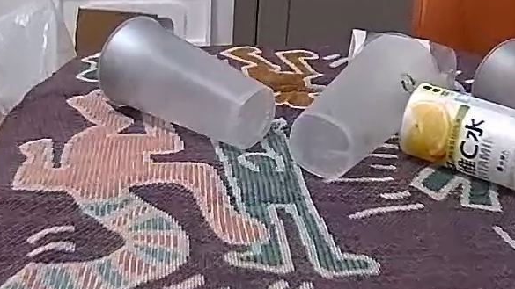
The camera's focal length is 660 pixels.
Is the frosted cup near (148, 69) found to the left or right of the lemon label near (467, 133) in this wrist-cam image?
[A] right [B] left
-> B
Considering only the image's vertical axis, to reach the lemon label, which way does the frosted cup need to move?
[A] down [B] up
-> A
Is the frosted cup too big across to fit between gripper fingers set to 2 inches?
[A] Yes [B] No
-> A
